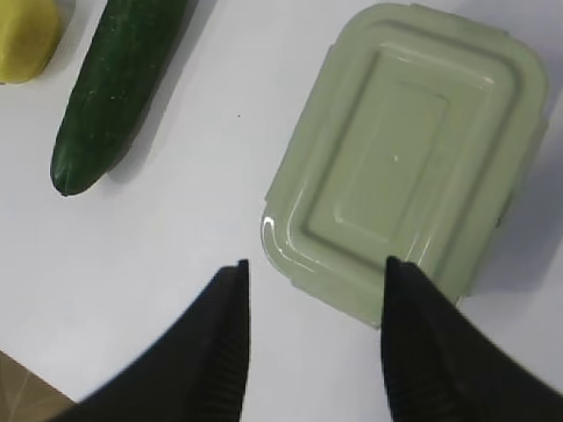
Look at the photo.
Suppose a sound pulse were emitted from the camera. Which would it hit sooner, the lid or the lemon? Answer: The lid.
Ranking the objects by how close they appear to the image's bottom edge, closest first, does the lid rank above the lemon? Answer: Yes.
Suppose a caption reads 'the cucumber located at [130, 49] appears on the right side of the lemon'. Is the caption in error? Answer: No.
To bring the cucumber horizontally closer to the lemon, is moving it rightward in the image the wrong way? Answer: Yes.
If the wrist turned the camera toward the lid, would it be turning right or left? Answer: Right.
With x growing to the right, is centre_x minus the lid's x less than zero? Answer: Yes.
